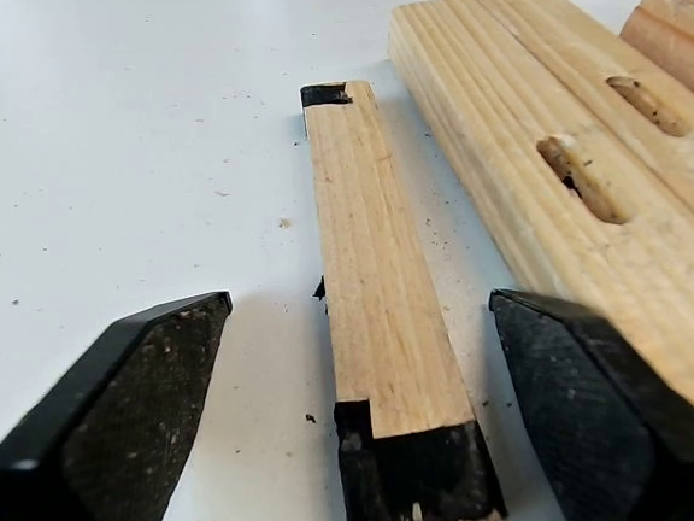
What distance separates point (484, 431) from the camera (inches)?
3.4 in
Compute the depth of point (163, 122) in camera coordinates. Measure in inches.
6.3 in
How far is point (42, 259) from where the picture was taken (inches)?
4.6 in
